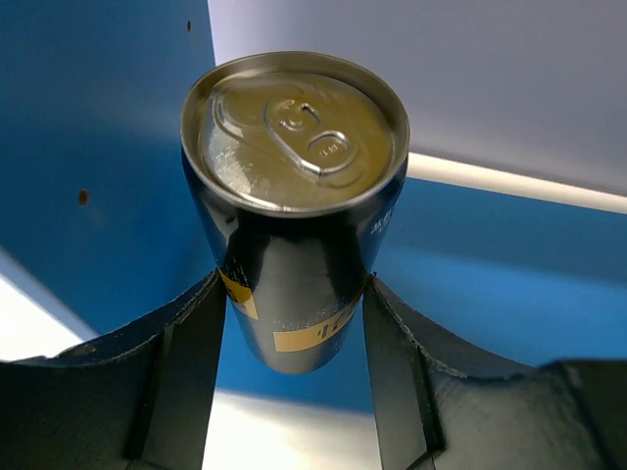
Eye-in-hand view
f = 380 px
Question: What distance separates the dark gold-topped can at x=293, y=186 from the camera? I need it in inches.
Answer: ~3.4 inches

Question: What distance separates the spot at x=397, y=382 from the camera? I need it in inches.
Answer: ~3.5 inches

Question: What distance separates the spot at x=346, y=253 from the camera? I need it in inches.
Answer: ~4.0 inches

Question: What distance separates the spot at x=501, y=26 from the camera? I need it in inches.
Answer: ~10.5 inches

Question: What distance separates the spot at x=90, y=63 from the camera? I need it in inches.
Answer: ~5.3 inches

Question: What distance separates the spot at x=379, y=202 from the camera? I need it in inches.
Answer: ~3.7 inches

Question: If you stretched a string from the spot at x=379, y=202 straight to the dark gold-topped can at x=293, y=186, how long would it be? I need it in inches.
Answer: ~0.9 inches

